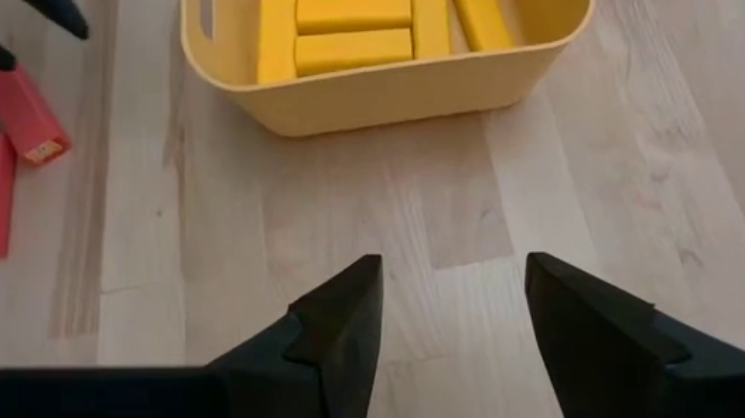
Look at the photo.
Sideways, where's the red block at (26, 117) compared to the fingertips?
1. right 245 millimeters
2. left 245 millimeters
2
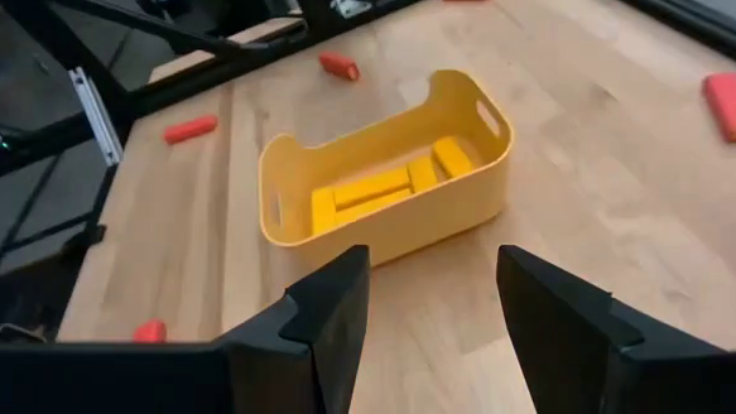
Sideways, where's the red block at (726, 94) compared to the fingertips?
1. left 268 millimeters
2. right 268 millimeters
2
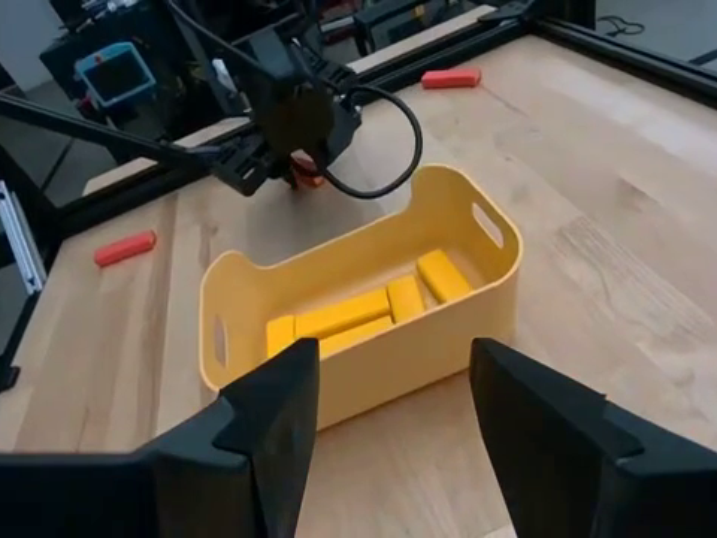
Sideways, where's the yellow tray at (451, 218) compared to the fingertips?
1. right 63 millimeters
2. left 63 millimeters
1
